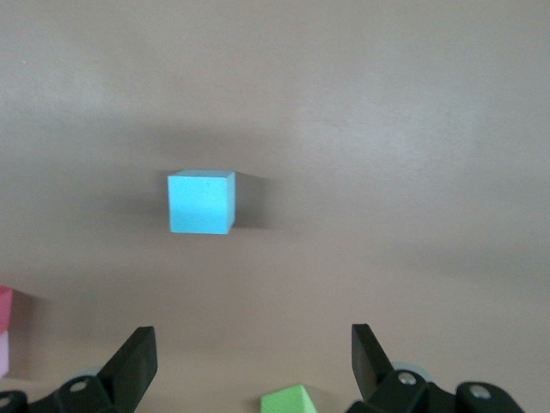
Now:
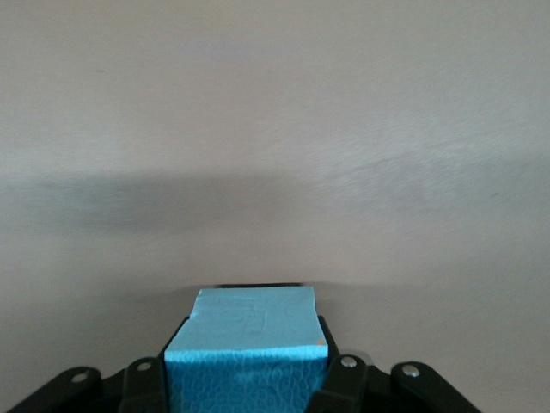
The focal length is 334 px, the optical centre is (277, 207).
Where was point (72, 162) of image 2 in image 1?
[79, 101]
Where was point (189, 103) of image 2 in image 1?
[136, 83]
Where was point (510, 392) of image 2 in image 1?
[269, 245]
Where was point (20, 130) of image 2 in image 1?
[56, 81]
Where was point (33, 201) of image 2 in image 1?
[59, 116]
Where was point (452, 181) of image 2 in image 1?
[254, 141]
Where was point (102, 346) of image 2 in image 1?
[84, 189]
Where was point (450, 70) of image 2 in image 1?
[260, 88]
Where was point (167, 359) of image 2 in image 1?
on the gripper
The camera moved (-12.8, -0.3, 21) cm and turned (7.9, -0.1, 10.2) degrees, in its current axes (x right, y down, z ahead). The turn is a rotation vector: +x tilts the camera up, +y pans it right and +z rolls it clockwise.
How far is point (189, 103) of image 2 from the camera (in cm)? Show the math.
Same point in image 1: (136, 83)
Lens distortion: small
Without the rotation = (136, 83) rotated by (-7.9, 0.1, -10.2) degrees = (127, 158)
Parallax in x = 127 − 189 = -62 px
Pixels from centre = 127 − 277 = -150 px
Depth = (focal length × move right − pixels from centre × move ahead) / parallax = (334 × (-12.8) − (-150) × 21) / (-62) = (-4275.2 − (-3150)) / (-62) = -1125.2 / (-62) = 18.1 cm
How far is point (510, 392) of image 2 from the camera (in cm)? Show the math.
Same point in image 1: (269, 245)
Lens distortion: small
Without the rotation = (269, 245) rotated by (-7.9, 0.1, -10.2) degrees = (281, 293)
Parallax in x = 281 − 510 = -229 px
Pixels from centre = 281 − 277 = 4 px
Depth = (focal length × move right − pixels from centre × move ahead) / parallax = (334 × (-12.8) − 4 × 21) / (-229) = (-4275.2 − 84) / (-229) = -4359.2 / (-229) = 19.0 cm
